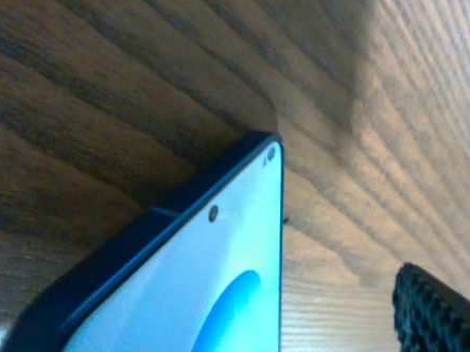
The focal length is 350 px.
I need to move sideways to line up with the phone, and the move is 2 cm left.
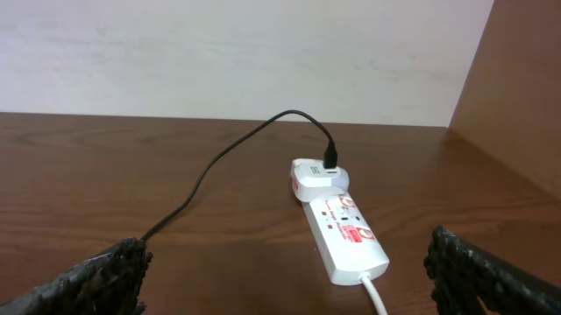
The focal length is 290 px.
I need to move sideways to line up with the white adapter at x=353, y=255, and the move is 8 cm right.
